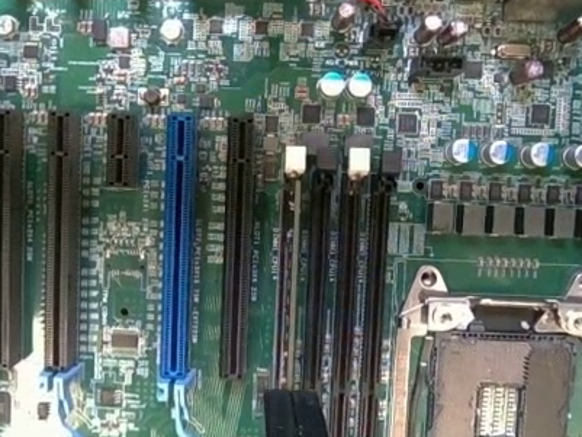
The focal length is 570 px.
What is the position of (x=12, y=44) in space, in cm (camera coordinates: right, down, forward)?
(-9.7, -6.1, 19.4)

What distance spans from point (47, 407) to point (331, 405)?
10.3cm

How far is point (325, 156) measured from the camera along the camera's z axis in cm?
18.4

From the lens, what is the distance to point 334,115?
200mm

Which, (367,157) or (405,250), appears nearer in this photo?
(367,157)

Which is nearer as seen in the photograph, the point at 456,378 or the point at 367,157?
the point at 367,157

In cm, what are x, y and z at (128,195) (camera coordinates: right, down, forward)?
(-5.7, -0.8, 19.8)

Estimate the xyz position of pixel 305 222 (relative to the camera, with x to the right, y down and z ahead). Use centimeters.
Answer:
(0.5, 0.2, 19.9)

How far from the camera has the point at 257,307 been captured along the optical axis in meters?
0.20

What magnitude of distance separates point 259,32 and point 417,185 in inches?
2.98

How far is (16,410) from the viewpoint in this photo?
0.20m

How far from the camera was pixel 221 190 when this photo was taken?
0.654 ft

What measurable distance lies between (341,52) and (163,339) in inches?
4.56

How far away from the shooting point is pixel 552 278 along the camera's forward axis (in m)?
0.21

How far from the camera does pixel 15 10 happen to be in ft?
0.63

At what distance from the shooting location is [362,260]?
201 millimetres

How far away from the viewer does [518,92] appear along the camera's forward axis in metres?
0.20

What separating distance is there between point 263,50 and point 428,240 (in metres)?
0.09

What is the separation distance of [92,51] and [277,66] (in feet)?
0.21

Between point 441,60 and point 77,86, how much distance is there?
12.4 centimetres
